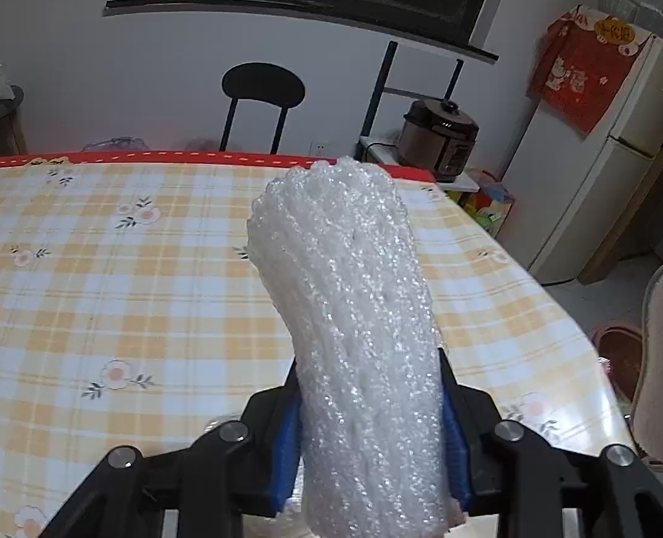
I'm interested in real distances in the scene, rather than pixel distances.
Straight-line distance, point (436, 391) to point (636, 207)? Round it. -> 208 cm
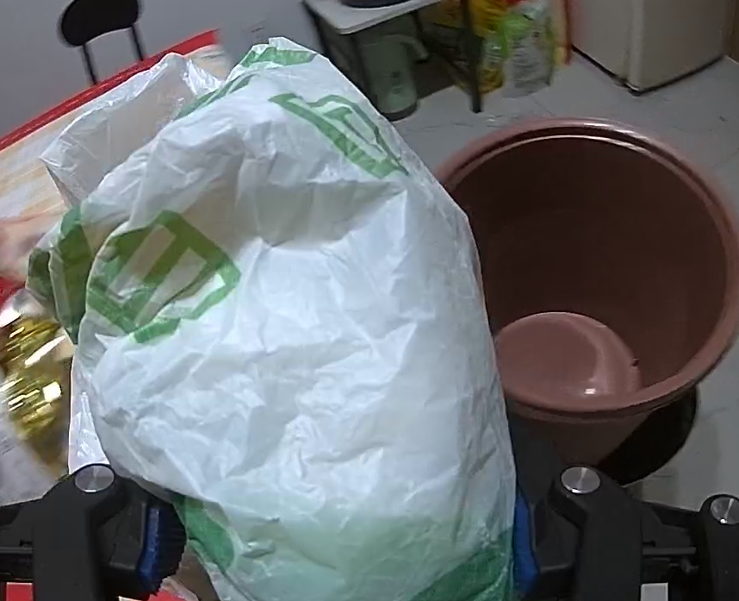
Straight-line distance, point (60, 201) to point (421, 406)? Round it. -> 55 cm
